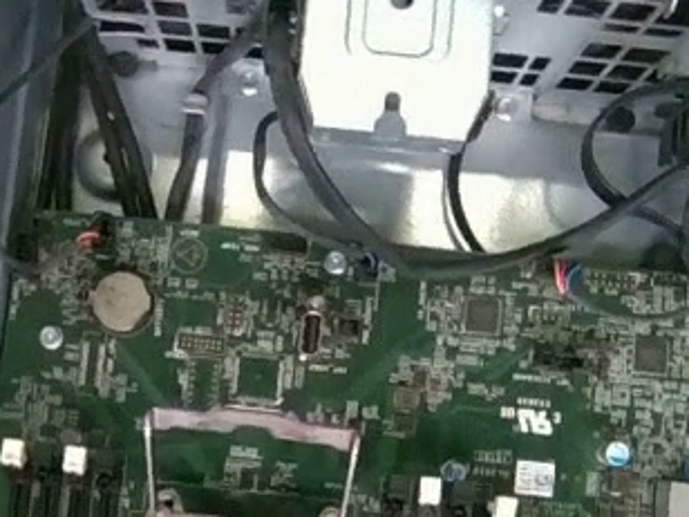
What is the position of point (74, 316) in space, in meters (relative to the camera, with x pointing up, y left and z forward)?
(-0.020, 0.093, 0.299)

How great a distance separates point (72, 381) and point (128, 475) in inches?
1.47

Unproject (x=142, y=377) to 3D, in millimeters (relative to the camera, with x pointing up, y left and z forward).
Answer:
(-40, 69, 296)

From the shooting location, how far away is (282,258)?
30.8 cm

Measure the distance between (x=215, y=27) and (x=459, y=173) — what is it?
0.326 feet

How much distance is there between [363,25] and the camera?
0.779ft

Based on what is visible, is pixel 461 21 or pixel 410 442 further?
pixel 410 442

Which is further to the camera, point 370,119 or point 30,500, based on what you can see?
point 30,500

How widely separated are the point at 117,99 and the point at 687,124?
18.7 cm

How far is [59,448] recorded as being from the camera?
0.278m

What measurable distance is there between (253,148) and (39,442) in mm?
123

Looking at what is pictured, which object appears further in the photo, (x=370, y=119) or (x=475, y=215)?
(x=475, y=215)

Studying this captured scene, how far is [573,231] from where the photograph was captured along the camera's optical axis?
0.992 ft

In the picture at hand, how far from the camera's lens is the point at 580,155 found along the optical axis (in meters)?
0.336

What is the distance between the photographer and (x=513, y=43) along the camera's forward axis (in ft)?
0.984

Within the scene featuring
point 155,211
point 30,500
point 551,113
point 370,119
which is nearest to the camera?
point 370,119

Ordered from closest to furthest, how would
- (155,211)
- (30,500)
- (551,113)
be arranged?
1. (30,500)
2. (155,211)
3. (551,113)

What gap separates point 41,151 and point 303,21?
0.417ft

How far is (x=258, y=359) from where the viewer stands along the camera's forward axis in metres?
0.300

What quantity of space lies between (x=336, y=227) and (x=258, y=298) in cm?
4.0

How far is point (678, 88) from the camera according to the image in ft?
1.022

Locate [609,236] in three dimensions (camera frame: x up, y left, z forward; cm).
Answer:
(0.7, -9.3, 32.7)

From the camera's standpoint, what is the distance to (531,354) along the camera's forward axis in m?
0.306
